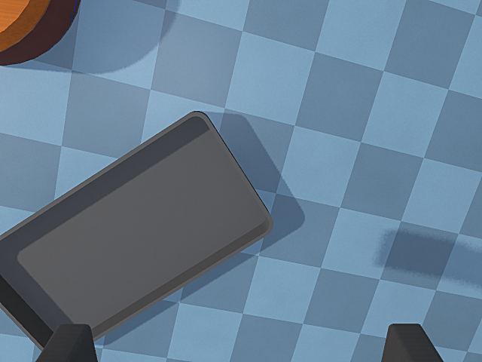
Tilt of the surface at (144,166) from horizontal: 0 degrees
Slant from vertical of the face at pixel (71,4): 0 degrees
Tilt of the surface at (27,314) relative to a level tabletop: 90 degrees
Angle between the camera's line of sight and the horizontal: 76 degrees
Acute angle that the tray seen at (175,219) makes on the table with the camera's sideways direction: 32 degrees
